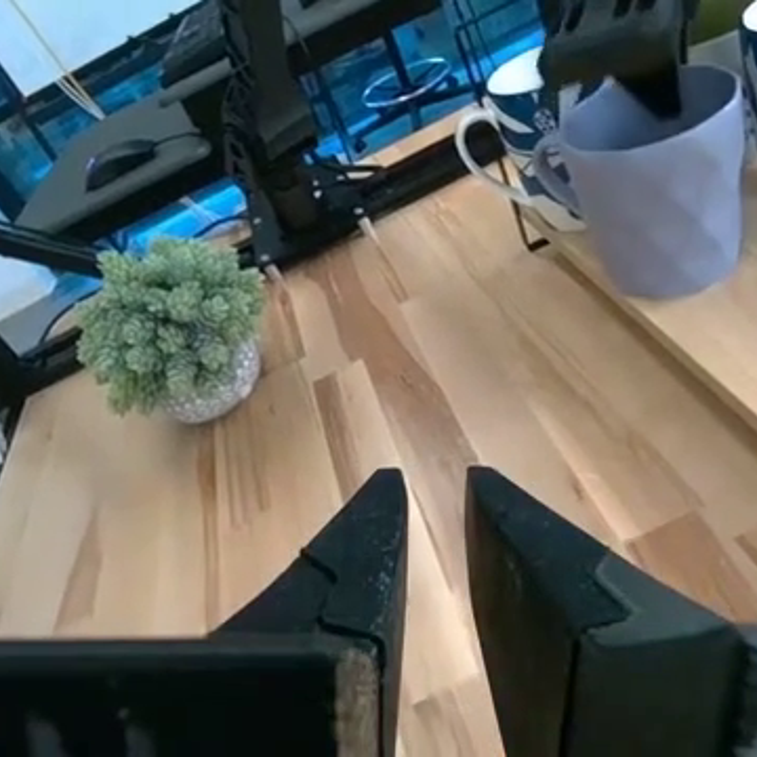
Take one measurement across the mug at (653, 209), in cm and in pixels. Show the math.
Physical size ≈ 10.9 cm
Edge pixels: (632, 97), (670, 298)
Size in pixels = √((670 - 632)² + (298 - 97)²) = 205 px
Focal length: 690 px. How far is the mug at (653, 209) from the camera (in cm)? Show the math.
Depth = focal length · physical size / size in pixels = 690 · 10.9 / 205 = 36.7 cm
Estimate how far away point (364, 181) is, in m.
0.74
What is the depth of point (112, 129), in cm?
127.8
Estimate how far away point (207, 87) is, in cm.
93.9
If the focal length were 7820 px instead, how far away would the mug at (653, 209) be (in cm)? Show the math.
Depth = focal length · physical size / size in pixels = 7820 · 10.9 / 205 = 415.8 cm
